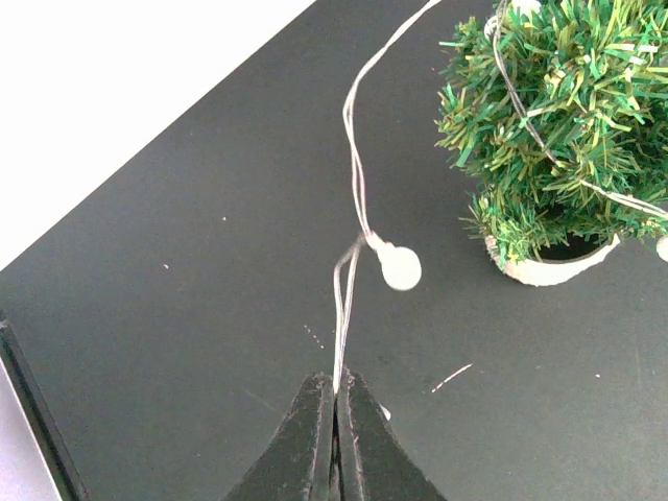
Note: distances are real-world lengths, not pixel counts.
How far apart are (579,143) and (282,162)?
0.366 metres

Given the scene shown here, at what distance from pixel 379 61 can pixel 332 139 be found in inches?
5.02

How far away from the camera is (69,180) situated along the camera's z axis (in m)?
0.513

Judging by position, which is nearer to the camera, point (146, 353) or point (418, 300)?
point (418, 300)

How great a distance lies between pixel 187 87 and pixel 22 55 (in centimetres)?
18.1

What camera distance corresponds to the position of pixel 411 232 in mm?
415

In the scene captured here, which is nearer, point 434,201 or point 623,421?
point 623,421

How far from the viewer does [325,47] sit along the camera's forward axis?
0.547m

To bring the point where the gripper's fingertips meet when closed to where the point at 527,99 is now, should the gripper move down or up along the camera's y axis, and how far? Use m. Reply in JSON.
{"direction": "up", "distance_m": 0.099}

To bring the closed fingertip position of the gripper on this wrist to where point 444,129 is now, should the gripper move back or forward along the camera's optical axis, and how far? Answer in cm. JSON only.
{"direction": "forward", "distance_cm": 10.9}

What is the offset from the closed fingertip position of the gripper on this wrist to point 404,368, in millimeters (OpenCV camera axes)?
(61, 70, 269)

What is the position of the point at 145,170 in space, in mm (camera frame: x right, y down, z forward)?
(-250, -108, 534)

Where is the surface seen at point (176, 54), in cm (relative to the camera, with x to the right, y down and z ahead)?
(-19.8, -24.7, 50.7)

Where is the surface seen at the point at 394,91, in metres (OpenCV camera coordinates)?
(0.070, -0.195, 0.491)

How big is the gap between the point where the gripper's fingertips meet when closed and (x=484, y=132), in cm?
15.5

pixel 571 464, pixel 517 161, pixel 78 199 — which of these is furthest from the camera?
pixel 78 199

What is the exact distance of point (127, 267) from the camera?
48.0cm

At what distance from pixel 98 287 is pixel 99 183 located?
15.2 cm

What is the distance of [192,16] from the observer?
0.490 metres

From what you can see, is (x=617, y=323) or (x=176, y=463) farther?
(x=176, y=463)

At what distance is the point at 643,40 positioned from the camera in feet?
0.477

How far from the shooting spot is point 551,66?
0.152m

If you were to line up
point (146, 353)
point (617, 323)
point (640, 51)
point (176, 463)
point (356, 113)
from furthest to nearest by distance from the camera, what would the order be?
point (356, 113), point (146, 353), point (176, 463), point (617, 323), point (640, 51)

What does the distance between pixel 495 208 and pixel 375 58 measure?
37.6cm

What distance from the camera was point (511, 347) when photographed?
351 mm

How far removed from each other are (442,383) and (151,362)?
0.960 ft

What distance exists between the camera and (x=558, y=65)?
149 millimetres
